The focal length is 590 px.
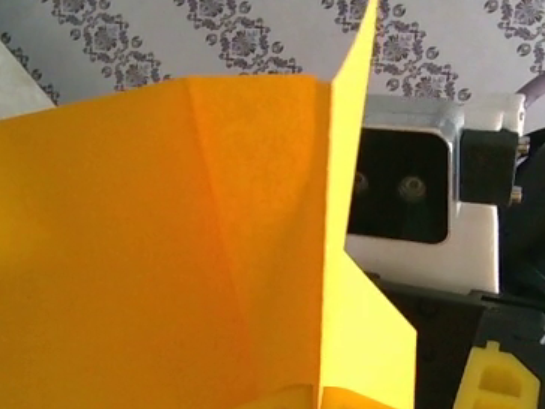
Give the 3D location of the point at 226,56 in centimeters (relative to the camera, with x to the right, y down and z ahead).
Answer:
(-5.4, -17.8, 71.1)

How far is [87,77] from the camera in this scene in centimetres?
76.1

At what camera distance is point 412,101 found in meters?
0.185

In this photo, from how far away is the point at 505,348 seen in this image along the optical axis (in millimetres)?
166

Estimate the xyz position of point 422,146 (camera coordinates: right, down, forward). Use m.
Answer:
(0.044, -0.017, 0.171)

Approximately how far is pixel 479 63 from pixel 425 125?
0.524 m

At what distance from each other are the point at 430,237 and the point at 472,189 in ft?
0.071

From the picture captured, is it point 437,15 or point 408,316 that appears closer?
point 408,316

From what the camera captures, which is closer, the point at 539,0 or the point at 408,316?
the point at 408,316

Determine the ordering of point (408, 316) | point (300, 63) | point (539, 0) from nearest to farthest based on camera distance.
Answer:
point (408, 316) < point (539, 0) < point (300, 63)

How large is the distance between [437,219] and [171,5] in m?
0.608

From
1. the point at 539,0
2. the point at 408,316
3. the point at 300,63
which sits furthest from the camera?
the point at 300,63

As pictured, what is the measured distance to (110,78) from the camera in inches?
29.72

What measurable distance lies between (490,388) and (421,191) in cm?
6.1

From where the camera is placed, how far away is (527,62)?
0.627m

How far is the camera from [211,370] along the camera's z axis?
0.118 meters

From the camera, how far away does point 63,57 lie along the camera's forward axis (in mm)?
762

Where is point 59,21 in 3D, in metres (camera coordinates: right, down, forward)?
(-0.266, -0.229, 0.752)

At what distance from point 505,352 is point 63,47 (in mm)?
722

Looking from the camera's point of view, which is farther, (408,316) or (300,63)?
(300,63)

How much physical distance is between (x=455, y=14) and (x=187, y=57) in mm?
318

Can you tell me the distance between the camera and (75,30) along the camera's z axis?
2.462 feet

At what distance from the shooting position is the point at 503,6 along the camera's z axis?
619mm
